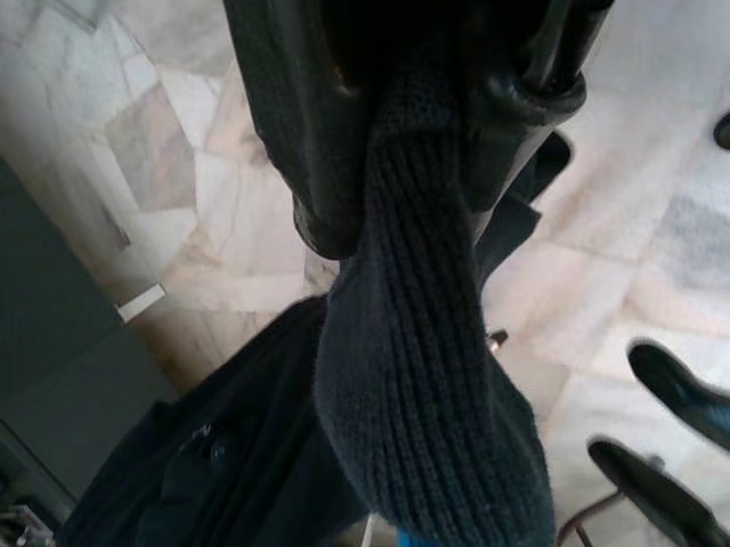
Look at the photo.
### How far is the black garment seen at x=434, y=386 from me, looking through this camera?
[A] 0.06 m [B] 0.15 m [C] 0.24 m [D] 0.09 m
[A]

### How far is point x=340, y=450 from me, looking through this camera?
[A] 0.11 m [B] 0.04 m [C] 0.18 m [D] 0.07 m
[D]

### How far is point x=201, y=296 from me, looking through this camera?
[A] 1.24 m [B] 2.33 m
[A]

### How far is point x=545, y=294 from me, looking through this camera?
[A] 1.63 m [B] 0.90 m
[B]

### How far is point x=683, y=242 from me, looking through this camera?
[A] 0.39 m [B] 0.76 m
[B]

